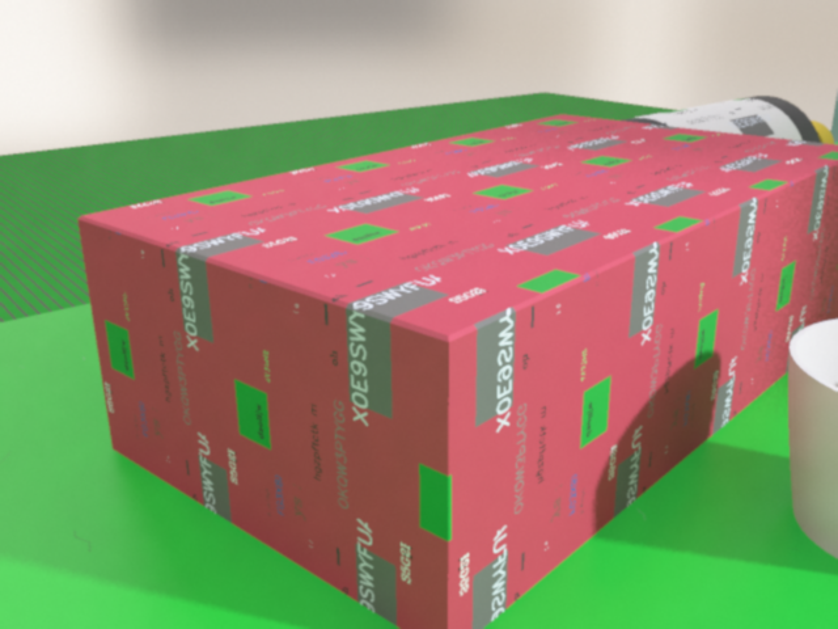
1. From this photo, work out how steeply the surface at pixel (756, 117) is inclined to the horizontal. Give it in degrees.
roughly 30 deg
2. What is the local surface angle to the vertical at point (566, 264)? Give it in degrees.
roughly 90 deg
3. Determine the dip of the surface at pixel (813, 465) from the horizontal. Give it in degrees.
roughly 81 deg
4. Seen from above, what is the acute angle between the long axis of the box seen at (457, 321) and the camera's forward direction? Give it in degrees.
roughly 42 deg
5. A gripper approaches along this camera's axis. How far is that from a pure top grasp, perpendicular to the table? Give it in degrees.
roughly 69 deg
